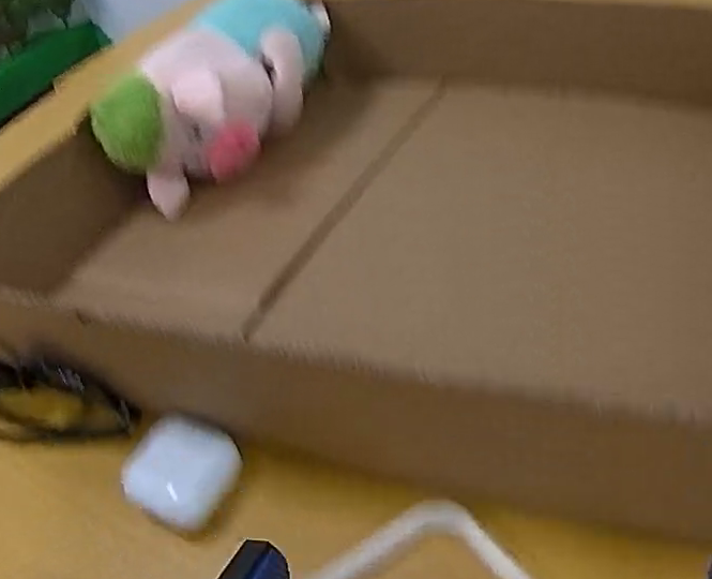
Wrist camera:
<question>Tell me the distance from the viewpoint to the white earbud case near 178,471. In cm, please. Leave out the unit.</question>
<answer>24.5</answer>
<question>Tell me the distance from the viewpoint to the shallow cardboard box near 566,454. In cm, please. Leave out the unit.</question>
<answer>17.5</answer>
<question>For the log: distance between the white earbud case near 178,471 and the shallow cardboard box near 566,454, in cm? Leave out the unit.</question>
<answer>15.0</answer>
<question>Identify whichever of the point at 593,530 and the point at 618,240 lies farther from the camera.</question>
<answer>point at 618,240</answer>
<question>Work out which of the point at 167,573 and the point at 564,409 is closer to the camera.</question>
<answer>point at 564,409</answer>
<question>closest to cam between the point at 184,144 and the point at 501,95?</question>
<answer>point at 184,144</answer>
